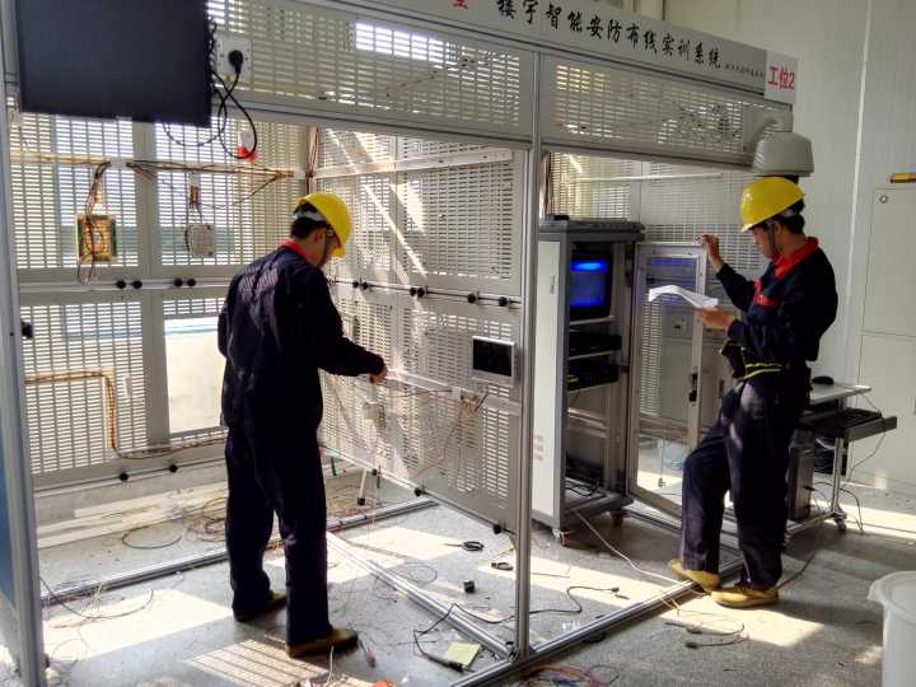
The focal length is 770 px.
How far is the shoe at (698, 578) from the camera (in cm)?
342.0
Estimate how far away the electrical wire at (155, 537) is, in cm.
399.8
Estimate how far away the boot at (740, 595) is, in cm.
331.6
